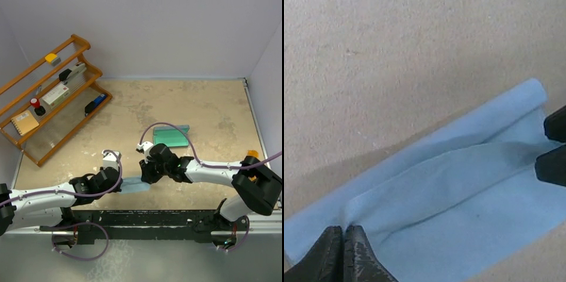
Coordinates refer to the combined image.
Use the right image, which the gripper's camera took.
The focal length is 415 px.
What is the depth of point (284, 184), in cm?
16.8
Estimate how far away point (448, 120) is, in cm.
18.7
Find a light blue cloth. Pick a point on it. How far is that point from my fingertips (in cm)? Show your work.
Where the fingertips would meet: pixel (343, 235), depth ≈ 14.8 cm
Light blue cloth: pixel (447, 215), depth ≈ 18.7 cm
Forward = object depth − fingertip depth = 18.7 − 14.8 = 3.9 cm
Right of the fingertips ≈ 4.4 cm
Down from the fingertips ≈ -0.2 cm
Distance = √(forward² + right² + down²) = √(3.9² + 4.4² + (-0.2)²) = 5.9 cm
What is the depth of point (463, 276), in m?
0.191
